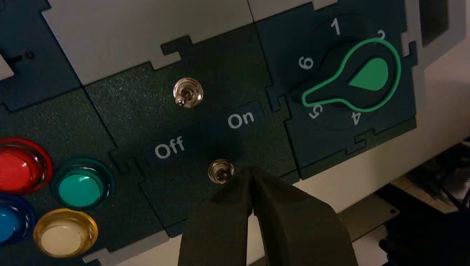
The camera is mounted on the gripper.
Seen by the camera, which item is not farther left, the green knob or the bottom switch?
[A] the green knob
[B] the bottom switch
Answer: [A]
If the green knob stays put and the bottom switch is nudged sideways toward it, is the bottom switch nudged right or left?
[A] right
[B] left
Answer: [A]
In a coordinate system for this image where y increases upward, would the silvery collar get a higher y value than the bottom switch?
[A] yes
[B] no
Answer: [A]
